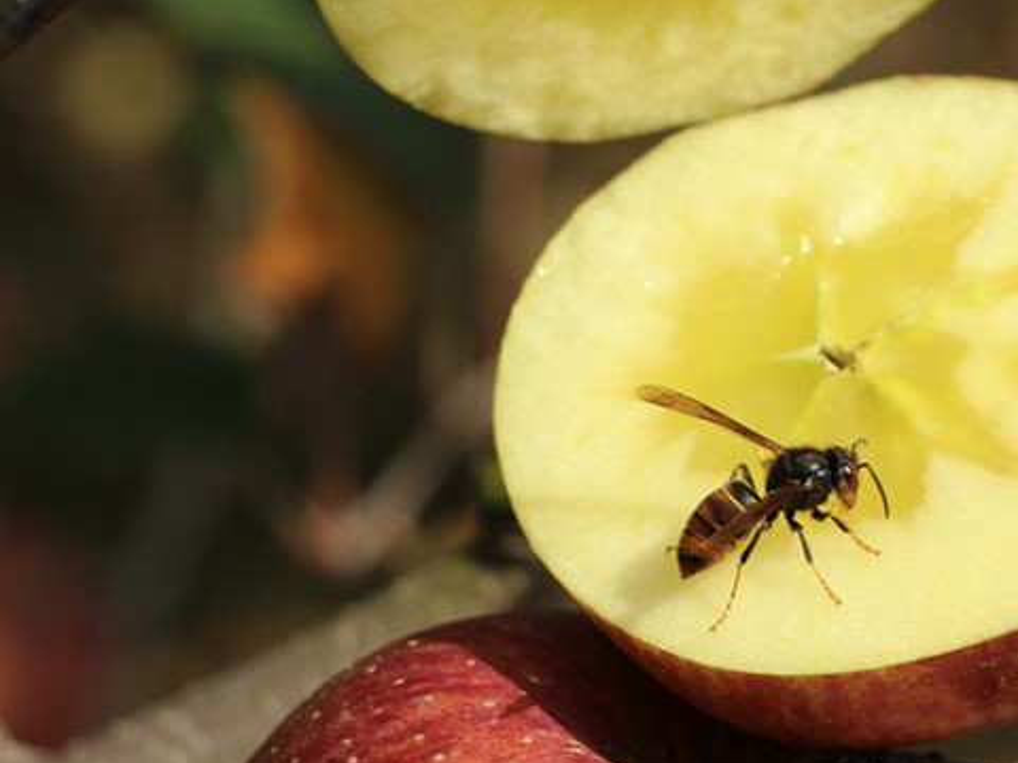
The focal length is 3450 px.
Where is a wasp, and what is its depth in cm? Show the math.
Position in the image: (766, 503)
Endpoints: (709, 492), (887, 505)
Span in the image = √((887 - 709)² + (505 - 492)²) = 178 px
Physical span ≈ 1.9 cm
Distance = focal length · physical span / span in the image = 3450 · 1.9 / 178 = 36.8 cm
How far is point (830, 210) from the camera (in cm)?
39.2
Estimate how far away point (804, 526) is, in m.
0.362
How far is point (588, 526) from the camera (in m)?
0.367
